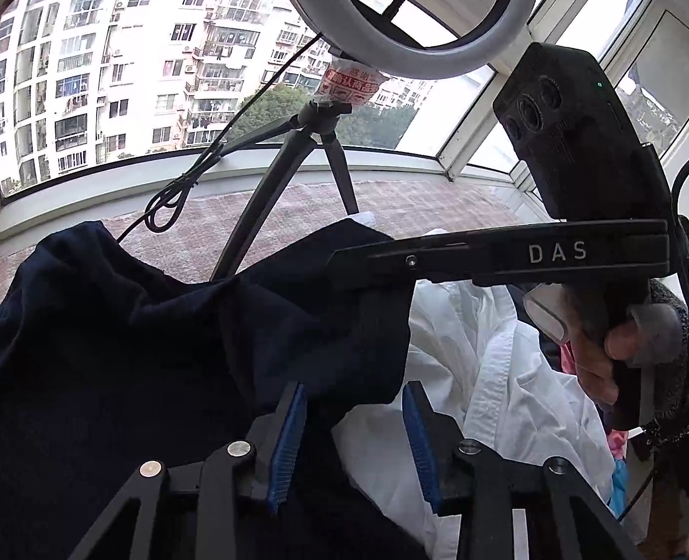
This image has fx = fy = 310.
Find the distance between the spot at (439,377) and the camera. No need to be exact.

Around 202 mm.

Figure out whether the spot at (107,335) or the spot at (470,399) is nearer the camera.

The spot at (107,335).

Is the spot at (498,399) further away from the camera than the spot at (202,387)? Write 1 for yes and 0 for no.

1

